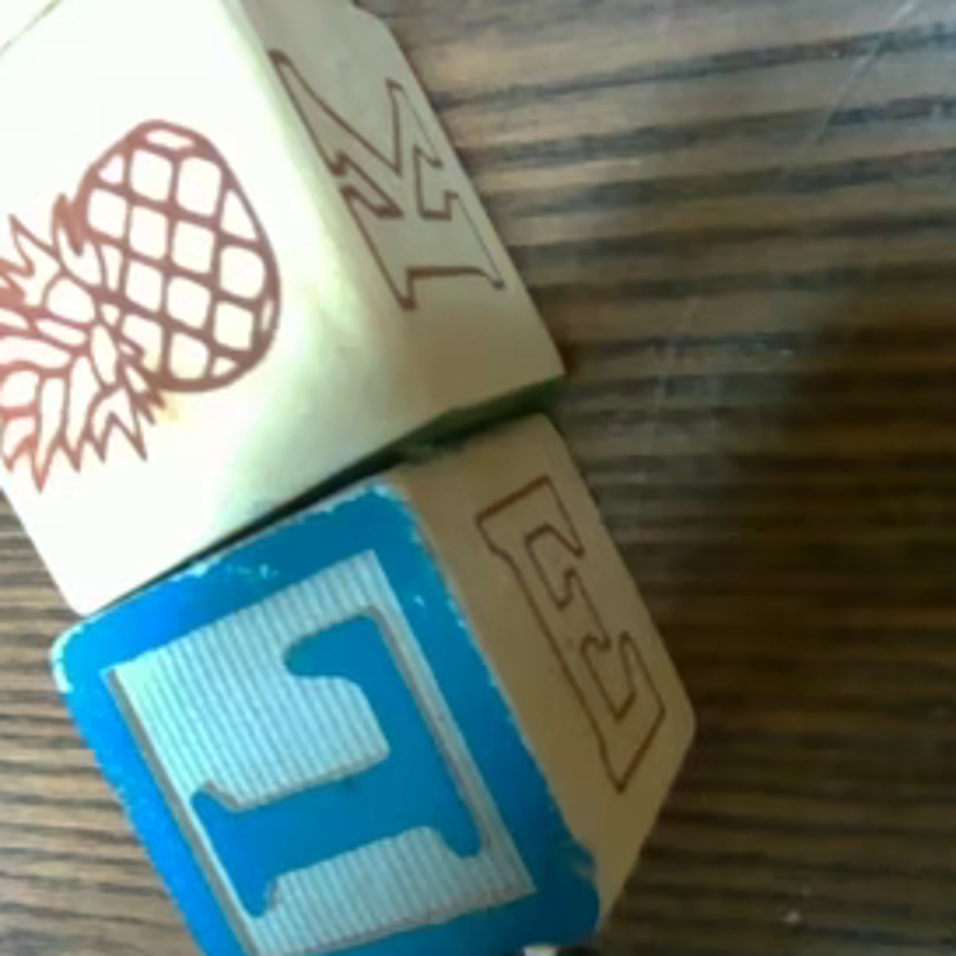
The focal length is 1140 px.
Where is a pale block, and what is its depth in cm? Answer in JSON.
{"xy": [383, 705], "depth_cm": 7.1}
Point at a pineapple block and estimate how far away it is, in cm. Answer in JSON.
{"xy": [180, 239], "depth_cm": 6.6}
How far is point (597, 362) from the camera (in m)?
0.09
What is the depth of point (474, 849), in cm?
7.1
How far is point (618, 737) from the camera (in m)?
0.08
